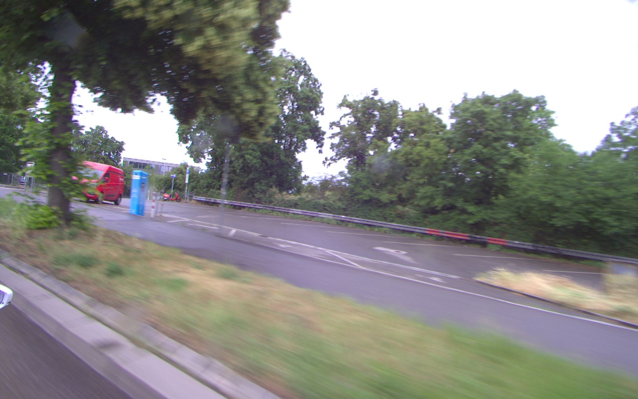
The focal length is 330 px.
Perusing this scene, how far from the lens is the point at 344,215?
80.7ft

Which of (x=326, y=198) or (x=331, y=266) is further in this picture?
(x=326, y=198)

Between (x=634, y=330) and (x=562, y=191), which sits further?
(x=562, y=191)

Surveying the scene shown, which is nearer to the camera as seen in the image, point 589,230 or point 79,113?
point 79,113

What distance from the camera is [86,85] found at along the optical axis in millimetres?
7480

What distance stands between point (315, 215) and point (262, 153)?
7990 millimetres

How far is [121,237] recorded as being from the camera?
7.30m

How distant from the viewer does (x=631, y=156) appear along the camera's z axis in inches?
688

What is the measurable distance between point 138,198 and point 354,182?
14.2 metres

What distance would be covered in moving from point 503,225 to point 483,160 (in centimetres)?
387

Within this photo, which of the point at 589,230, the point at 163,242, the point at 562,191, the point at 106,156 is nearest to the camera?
the point at 163,242

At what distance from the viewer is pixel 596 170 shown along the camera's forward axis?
15.7 metres

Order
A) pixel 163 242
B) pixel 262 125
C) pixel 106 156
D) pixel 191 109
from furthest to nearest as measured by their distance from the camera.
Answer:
pixel 106 156 → pixel 262 125 → pixel 191 109 → pixel 163 242

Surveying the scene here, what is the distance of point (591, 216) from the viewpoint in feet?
51.2

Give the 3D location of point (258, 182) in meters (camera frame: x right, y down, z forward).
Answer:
(-6.28, -2.56, 33.09)

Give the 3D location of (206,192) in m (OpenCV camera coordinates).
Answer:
(-11.36, -1.54, 32.76)

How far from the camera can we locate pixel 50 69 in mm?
6691

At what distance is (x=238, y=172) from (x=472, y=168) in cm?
1940

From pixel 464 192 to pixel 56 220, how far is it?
65.7 ft

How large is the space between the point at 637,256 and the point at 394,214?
12410 mm

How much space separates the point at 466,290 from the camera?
24.3 feet

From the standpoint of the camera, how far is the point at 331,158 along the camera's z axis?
104 feet

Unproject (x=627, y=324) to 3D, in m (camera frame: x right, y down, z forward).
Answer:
(5.73, 2.08, 6.11)
